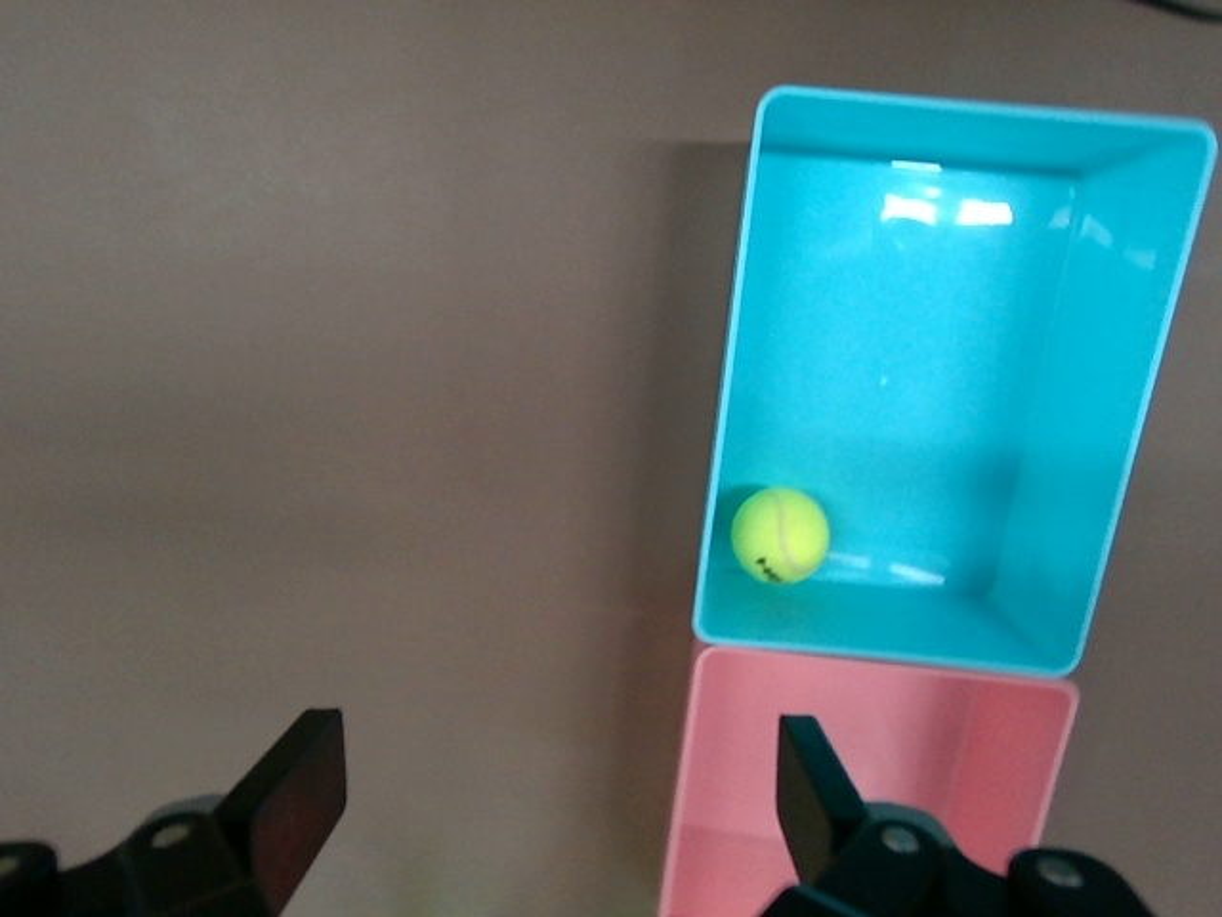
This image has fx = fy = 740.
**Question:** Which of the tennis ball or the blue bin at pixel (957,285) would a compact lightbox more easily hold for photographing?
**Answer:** the tennis ball

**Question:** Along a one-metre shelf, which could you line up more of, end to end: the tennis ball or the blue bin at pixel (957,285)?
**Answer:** the tennis ball

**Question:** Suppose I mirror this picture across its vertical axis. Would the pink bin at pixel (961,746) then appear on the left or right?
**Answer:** left

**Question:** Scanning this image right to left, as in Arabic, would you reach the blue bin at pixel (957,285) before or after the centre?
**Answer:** before

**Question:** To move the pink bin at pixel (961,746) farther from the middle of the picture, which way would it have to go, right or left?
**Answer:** right

